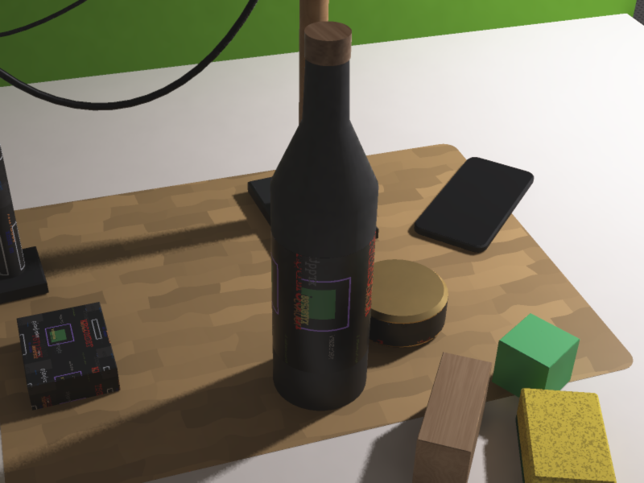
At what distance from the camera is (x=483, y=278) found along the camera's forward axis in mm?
896

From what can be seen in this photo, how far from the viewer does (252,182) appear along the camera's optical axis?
3.256 ft

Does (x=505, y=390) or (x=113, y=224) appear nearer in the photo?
(x=505, y=390)

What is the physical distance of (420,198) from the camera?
1.001 metres

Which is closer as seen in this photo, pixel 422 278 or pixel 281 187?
pixel 281 187

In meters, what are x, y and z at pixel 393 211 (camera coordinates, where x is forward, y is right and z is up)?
(0.982, 0.072, 0.031)

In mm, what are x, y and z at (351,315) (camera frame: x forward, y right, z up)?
(708, 21, -54)

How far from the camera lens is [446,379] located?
2.343ft

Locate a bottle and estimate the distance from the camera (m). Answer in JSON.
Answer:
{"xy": [323, 237], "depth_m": 0.658}

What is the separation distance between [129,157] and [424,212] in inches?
13.06

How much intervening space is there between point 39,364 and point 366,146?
0.472 meters

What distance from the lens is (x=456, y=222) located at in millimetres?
953

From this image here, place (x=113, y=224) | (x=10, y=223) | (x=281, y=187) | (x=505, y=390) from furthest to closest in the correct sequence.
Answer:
(x=113, y=224) > (x=10, y=223) > (x=505, y=390) > (x=281, y=187)

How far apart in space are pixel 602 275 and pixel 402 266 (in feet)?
0.649

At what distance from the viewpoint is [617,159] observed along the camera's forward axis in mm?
1072

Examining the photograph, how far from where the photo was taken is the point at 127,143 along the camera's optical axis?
108.0 cm

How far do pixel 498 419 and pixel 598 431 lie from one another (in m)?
0.083

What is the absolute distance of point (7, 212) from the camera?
824 mm
